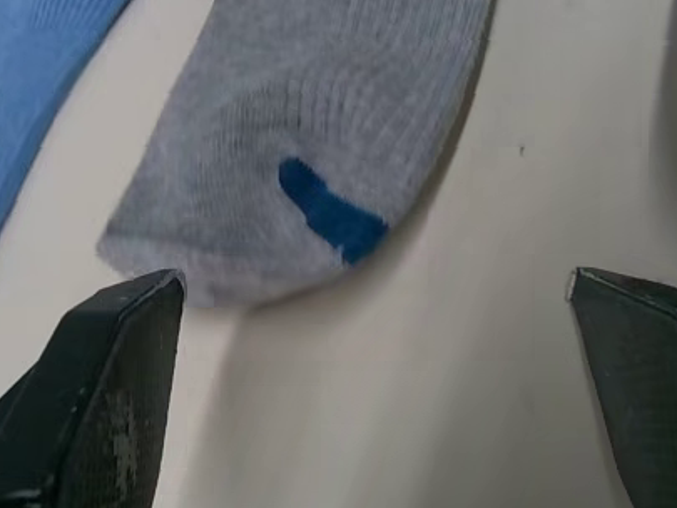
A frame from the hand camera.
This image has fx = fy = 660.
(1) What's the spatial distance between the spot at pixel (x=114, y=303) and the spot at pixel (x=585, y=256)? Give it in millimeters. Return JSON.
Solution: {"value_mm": 73}
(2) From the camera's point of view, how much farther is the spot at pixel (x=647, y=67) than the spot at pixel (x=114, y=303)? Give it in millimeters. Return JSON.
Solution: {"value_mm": 34}
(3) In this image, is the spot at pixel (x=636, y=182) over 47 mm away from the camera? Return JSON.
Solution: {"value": true}
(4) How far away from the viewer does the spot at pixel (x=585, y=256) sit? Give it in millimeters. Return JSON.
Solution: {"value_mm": 107}
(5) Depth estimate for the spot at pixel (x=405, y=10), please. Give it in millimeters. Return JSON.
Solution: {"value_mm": 130}
